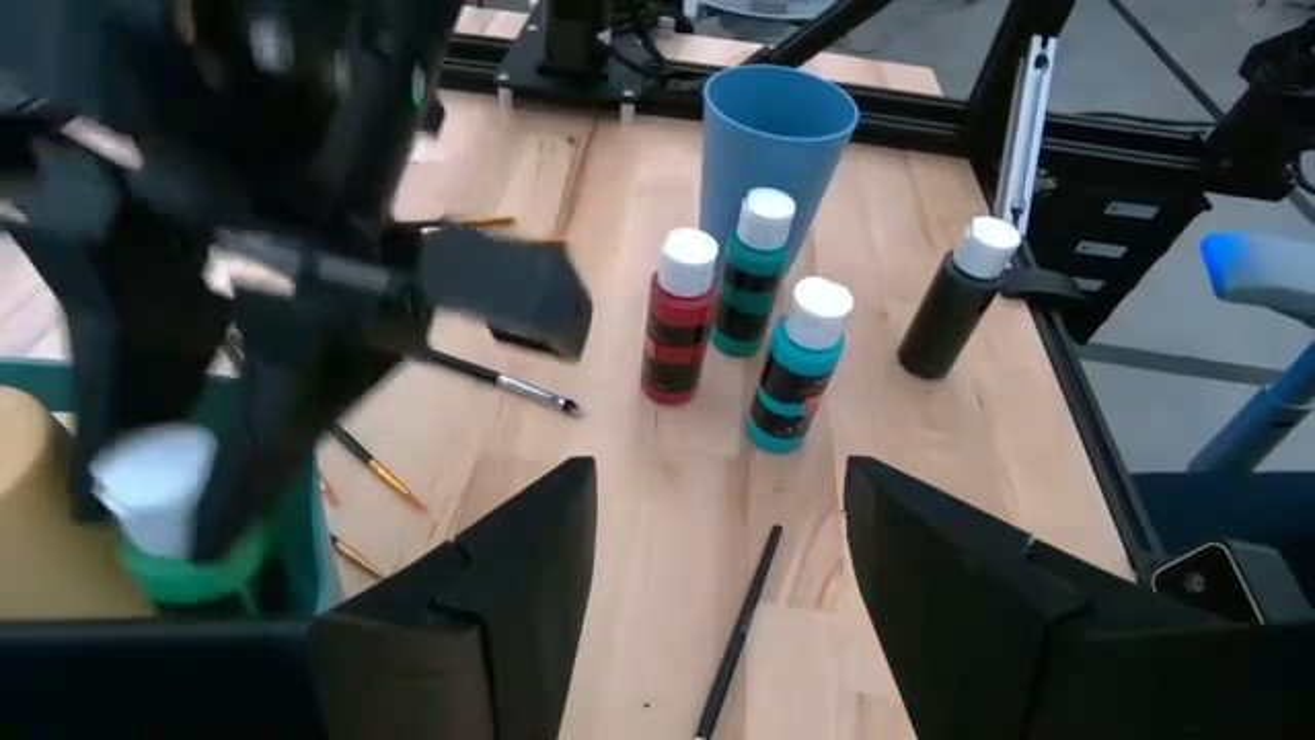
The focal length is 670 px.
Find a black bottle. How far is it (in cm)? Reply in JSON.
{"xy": [970, 276], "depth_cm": 35.4}
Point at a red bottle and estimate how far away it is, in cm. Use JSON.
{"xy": [683, 294], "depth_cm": 31.8}
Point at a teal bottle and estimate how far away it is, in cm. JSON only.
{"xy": [755, 266], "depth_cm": 35.7}
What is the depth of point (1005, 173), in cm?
52.6
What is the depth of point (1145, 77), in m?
2.887
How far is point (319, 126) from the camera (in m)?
0.154
